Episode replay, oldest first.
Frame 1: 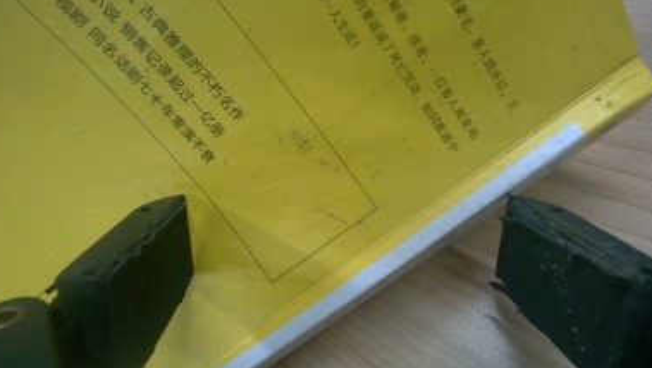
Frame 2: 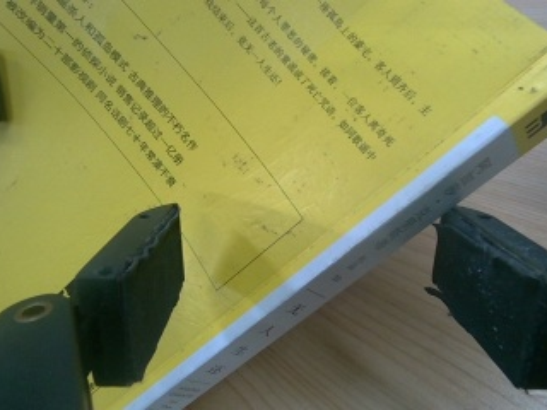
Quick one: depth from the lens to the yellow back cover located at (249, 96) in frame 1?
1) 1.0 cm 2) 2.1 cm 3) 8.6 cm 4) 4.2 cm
3) 8.6 cm
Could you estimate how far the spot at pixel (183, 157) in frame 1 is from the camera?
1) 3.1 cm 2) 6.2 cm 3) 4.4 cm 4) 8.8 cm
4) 8.8 cm
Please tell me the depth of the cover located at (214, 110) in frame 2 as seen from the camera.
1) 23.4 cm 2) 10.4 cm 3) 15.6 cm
2) 10.4 cm
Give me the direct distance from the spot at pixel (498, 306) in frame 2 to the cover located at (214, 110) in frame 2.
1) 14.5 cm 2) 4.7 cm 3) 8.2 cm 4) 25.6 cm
3) 8.2 cm
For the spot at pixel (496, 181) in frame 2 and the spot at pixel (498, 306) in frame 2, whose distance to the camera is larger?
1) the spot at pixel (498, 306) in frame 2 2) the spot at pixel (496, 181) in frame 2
2) the spot at pixel (496, 181) in frame 2
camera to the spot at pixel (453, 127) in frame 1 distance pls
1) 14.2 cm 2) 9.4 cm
2) 9.4 cm
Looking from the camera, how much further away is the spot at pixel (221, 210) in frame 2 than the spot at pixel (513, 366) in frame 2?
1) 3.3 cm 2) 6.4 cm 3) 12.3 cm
1) 3.3 cm
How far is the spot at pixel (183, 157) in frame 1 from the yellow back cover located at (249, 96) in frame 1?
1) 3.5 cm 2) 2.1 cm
2) 2.1 cm
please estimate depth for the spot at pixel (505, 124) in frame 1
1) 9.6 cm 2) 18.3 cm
1) 9.6 cm
